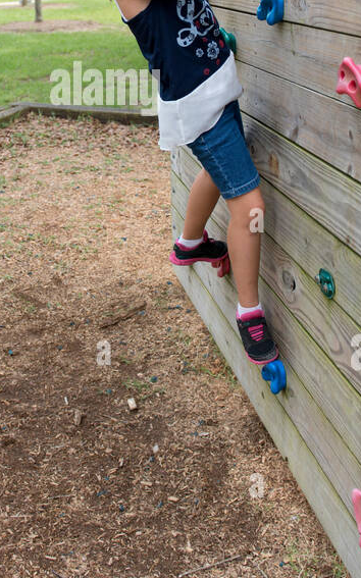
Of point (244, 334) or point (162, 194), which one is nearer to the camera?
point (244, 334)

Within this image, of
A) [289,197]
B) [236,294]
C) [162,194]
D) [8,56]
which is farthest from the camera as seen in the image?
[8,56]

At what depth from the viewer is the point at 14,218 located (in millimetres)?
5769

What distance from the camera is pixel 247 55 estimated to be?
310 cm

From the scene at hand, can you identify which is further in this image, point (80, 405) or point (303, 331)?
point (80, 405)

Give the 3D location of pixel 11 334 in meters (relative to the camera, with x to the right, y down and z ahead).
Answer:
(-0.80, 0.21, 4.16)

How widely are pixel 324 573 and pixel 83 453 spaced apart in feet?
3.21

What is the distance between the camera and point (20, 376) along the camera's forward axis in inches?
149

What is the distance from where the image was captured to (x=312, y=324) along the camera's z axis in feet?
8.79

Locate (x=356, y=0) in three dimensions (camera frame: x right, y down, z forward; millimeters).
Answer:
(423, -686, 2036)

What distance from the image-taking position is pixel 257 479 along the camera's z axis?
310 cm

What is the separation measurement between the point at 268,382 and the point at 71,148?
16.0ft

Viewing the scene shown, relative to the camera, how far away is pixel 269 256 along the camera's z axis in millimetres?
3034

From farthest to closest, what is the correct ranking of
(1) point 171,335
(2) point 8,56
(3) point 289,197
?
(2) point 8,56 > (1) point 171,335 > (3) point 289,197

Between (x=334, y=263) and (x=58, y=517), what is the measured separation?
4.08 feet

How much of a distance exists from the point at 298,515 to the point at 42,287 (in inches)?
85.8

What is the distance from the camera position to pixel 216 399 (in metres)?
3.64

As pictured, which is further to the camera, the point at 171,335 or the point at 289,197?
the point at 171,335

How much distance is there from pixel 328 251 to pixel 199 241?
3.47ft

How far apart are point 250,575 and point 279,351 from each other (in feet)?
2.36

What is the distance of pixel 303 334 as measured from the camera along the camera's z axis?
2.79 meters

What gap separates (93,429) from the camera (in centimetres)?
341

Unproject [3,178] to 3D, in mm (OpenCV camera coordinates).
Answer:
(-1383, -852, 6700)
